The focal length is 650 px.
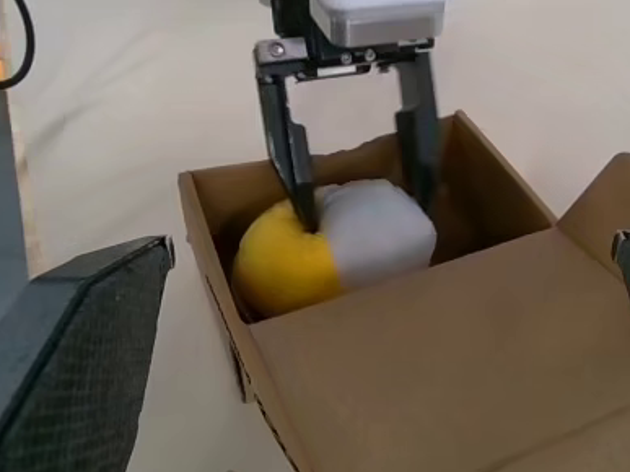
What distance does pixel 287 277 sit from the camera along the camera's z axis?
0.870 ft

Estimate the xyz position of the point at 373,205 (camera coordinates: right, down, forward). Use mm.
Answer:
(25, -13, 272)

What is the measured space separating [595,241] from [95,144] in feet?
0.938

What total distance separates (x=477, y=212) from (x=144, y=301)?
0.788ft

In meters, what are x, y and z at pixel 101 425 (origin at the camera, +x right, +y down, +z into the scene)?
(-0.025, 0.022, 0.077)

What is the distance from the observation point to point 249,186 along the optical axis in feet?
0.963

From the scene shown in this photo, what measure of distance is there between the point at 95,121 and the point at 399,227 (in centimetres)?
22.8

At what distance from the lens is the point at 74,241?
0.333m

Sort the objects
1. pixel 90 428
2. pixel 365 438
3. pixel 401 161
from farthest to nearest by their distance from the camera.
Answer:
pixel 401 161 > pixel 365 438 > pixel 90 428

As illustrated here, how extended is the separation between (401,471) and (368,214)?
107 mm

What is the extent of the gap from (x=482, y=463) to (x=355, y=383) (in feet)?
0.162

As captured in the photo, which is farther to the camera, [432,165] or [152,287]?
[432,165]

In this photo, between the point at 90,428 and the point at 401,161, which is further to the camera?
the point at 401,161

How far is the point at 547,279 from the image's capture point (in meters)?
0.246

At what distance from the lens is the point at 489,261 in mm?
252

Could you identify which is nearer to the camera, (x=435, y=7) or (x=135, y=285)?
(x=135, y=285)

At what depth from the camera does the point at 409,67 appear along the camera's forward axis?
0.272 m

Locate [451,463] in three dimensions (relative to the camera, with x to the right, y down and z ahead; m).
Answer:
(0.044, 0.073, 0.204)

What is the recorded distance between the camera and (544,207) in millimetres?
271

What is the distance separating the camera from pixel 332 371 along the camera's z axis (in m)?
0.225

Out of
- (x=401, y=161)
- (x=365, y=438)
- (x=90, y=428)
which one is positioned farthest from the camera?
(x=401, y=161)

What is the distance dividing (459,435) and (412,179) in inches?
4.77

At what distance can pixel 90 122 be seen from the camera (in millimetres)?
401
